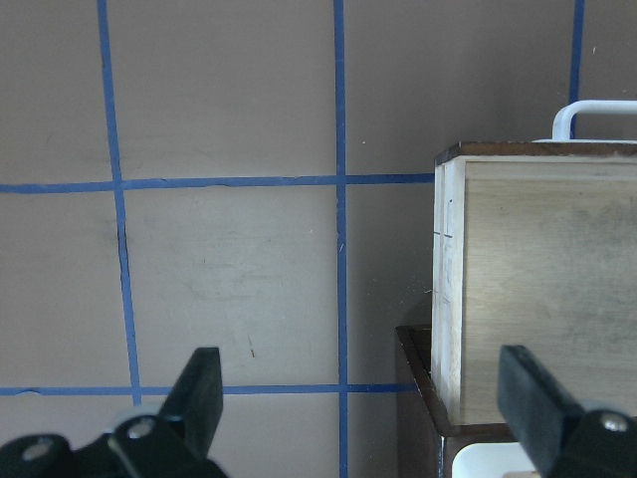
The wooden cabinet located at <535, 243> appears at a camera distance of 0.370 m.
